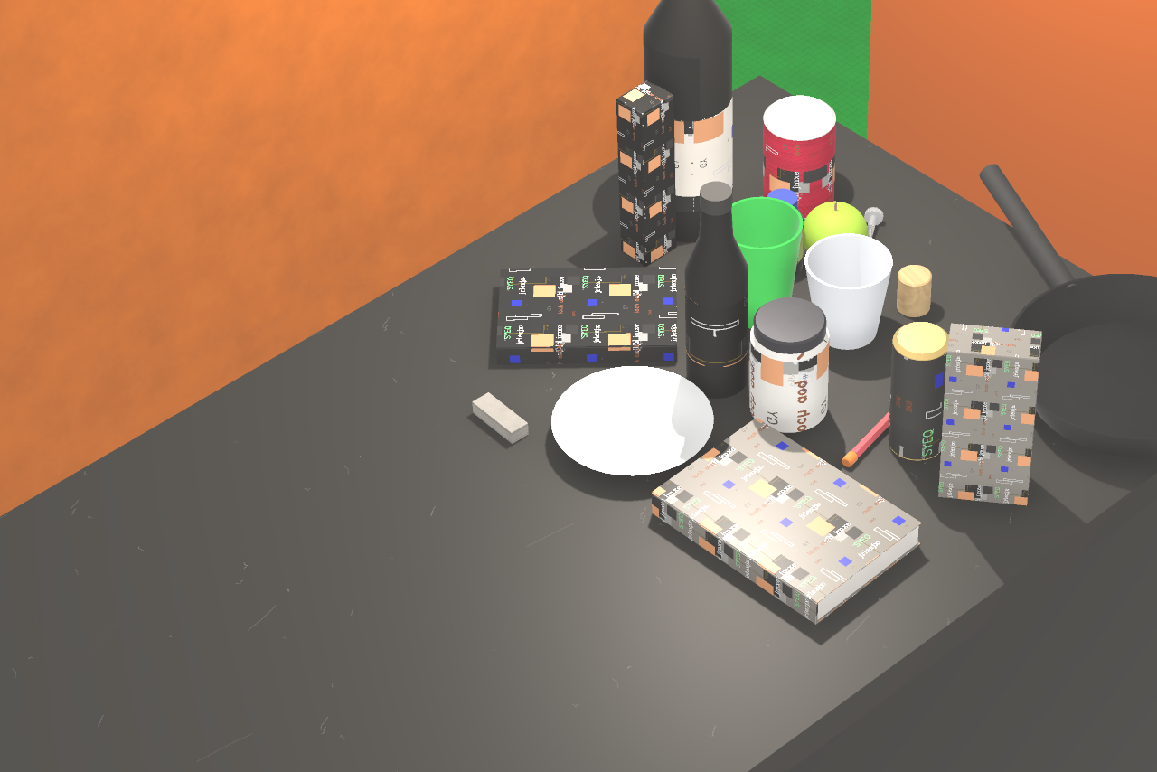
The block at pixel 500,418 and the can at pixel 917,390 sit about 0.40 m from each other.
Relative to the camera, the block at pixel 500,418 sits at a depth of 2.95 m.
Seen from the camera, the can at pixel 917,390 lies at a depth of 2.84 m.
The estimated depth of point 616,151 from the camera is 3.51 m.
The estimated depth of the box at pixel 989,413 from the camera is 2.79 m.
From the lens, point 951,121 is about 3.46 m away.
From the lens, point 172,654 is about 2.75 m away.
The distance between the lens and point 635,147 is 3.04 m.
